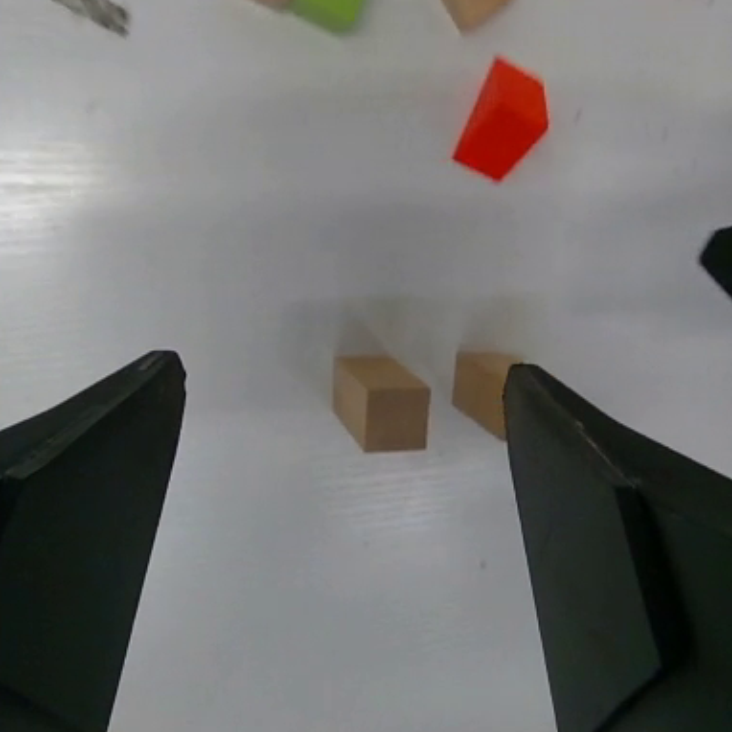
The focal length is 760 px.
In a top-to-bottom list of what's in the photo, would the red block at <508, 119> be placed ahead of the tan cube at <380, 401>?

yes

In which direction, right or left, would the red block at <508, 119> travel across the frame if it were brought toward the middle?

left

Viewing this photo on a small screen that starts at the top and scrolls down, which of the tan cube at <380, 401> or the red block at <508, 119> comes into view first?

the red block

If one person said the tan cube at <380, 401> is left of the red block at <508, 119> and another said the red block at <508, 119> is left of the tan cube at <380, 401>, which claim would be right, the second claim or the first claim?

the first claim

